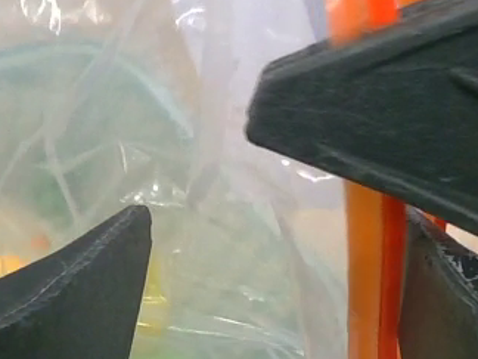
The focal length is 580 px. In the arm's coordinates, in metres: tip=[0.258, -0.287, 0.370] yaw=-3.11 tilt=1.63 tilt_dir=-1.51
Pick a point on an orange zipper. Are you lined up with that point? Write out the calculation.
Orange zipper: pixel (368, 203)
Where the gripper would land, going straight down: (266, 215)
Offset right in the image ≈ 0.008 m
Offset up in the image ≈ -0.016 m, after correcting for the viewing angle (in raw pixels, the point is above the landing spot)
Image right, in the arm's axes = (cos(yaw), sin(yaw)) = (cos(-3.11), sin(-3.11)) = (-1.000, -0.032)
Image up, in the arm's axes = (-sin(yaw), cos(yaw)) = (0.032, -1.000)
Move = offset right × image right + offset up × image up = 0.008 × (-1.000, -0.032) + (-0.016) × (0.032, -1.000) = (-0.009, 0.016) m
New position = tip + move = (0.258, -0.287) + (-0.009, 0.016) = (0.249, -0.271) m
Distance to move = √((-0.009)² + 0.016²) = 0.018 m
Lined up (within 0.02 m)? 0.018 < 0.02, so yes
